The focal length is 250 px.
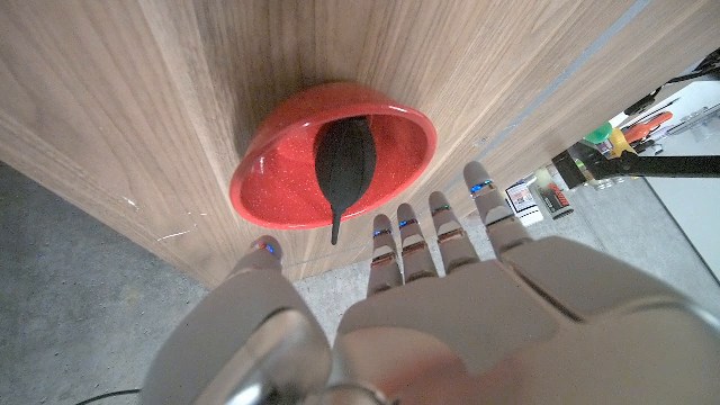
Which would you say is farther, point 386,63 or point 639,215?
point 639,215

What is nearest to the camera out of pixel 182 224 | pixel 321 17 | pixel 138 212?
pixel 321 17

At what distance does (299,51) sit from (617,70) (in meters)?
0.377

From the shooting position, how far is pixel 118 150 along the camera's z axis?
17.2 centimetres

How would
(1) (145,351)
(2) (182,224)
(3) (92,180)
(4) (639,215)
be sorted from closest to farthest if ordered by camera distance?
(3) (92,180), (2) (182,224), (1) (145,351), (4) (639,215)

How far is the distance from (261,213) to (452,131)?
231 mm

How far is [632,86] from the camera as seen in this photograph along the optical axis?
349 millimetres

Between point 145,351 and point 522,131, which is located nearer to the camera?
point 522,131

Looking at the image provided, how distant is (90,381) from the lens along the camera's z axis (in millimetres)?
620

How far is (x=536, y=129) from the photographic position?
14.73 inches

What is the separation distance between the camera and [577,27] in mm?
212

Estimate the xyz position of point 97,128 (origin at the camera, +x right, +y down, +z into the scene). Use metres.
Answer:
(-0.163, -0.049, 0.154)

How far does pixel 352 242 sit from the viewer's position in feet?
2.006

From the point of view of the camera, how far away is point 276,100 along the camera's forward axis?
17.9 centimetres

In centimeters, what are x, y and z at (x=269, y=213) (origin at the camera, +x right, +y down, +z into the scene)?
(-7.9, -0.1, 21.6)

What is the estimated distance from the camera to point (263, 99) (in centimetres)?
17.5

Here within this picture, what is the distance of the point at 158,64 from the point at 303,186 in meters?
0.125

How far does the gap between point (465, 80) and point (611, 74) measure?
0.227 meters

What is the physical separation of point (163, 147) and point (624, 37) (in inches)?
16.77

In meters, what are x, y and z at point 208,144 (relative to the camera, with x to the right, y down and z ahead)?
(-0.119, -0.050, 0.194)

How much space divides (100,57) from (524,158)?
1.836ft

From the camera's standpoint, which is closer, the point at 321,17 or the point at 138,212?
the point at 321,17

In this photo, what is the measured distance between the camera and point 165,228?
281 millimetres
